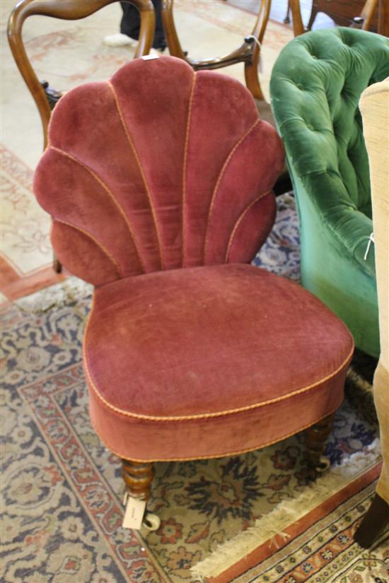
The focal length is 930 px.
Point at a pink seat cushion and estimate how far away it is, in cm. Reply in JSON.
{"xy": [209, 361], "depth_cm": 176.8}
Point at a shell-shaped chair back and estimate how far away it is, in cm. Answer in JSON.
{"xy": [158, 173], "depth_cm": 199.1}
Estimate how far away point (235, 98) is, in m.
1.975
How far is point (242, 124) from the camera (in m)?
1.988
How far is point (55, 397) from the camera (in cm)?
221.2
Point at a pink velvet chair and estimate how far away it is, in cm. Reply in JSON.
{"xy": [183, 272], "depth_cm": 201.5}
